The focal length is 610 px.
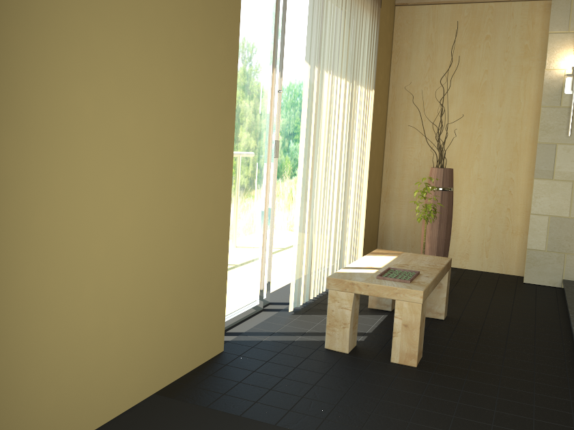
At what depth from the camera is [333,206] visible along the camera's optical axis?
4.56m

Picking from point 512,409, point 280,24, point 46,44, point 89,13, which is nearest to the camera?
point 46,44

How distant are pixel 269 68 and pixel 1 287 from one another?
2414 millimetres

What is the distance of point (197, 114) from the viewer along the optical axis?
271 centimetres

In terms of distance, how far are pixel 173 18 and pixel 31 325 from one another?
1.33 metres

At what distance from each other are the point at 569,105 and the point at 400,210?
178 cm

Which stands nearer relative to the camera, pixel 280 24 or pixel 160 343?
pixel 160 343

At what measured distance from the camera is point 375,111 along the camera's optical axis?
5615mm

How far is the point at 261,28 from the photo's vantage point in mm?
3607

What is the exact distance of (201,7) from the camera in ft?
8.66

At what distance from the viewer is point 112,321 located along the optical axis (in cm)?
228

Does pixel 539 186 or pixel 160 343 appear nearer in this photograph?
pixel 160 343

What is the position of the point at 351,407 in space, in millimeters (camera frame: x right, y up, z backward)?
(276, -823, -2607)

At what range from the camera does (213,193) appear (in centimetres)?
292

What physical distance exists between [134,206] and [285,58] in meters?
5.71

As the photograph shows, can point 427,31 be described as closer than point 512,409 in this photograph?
No

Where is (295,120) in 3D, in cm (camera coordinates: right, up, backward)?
(12, 129, -820)

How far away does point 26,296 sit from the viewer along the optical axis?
1.87 m

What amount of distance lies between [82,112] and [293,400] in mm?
1492

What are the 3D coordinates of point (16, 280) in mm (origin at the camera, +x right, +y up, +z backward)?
(-826, -200, -1821)

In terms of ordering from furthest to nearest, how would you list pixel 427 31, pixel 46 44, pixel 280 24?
1. pixel 427 31
2. pixel 280 24
3. pixel 46 44

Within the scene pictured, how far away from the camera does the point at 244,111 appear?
3518mm

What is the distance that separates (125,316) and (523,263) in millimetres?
4369
